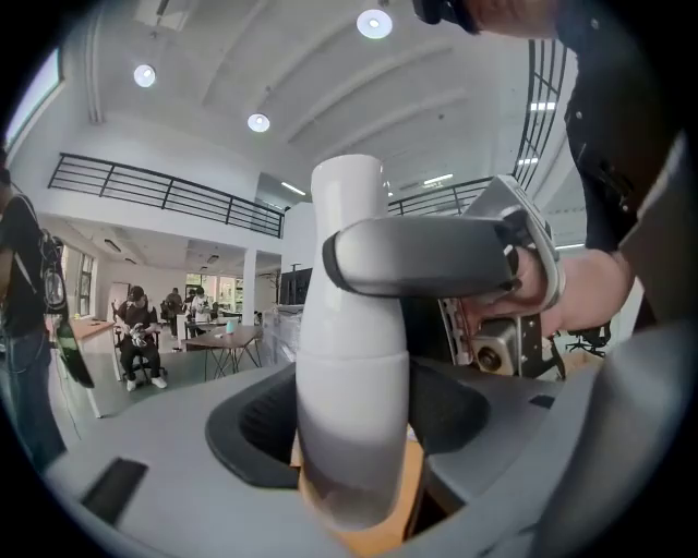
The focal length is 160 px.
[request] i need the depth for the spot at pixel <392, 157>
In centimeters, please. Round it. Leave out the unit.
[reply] 616
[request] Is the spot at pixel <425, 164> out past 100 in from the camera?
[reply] Yes
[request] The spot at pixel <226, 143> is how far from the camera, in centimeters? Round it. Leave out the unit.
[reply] 382
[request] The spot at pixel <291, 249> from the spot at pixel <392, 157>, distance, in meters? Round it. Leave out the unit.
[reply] 5.80
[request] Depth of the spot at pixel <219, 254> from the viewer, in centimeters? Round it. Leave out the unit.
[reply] 494
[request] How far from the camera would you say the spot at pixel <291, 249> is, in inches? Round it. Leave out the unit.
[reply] 200
